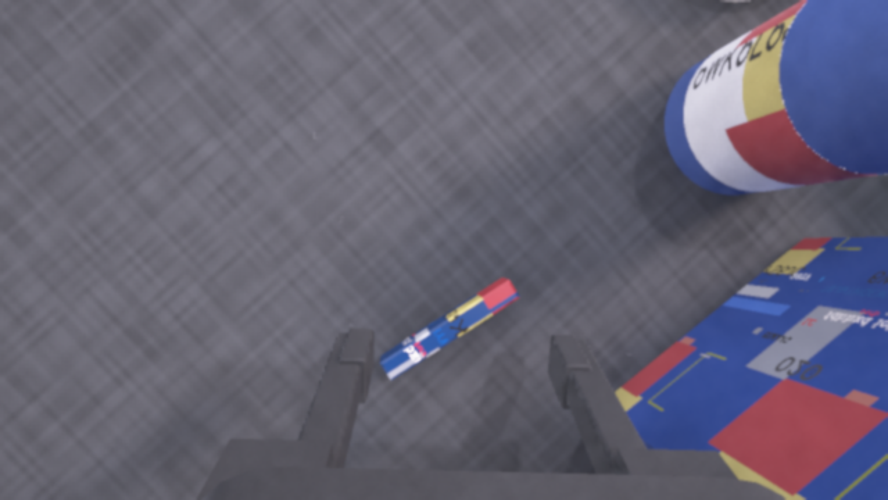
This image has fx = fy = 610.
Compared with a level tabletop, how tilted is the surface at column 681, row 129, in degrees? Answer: Approx. 89°.
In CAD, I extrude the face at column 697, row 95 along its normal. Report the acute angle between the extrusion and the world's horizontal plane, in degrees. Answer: Approx. 0°.
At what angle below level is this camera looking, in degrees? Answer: Approx. 85°.
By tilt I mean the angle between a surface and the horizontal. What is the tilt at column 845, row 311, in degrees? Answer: Approx. 90°.
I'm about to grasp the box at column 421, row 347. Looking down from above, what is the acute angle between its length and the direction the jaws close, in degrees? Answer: Approx. 34°.
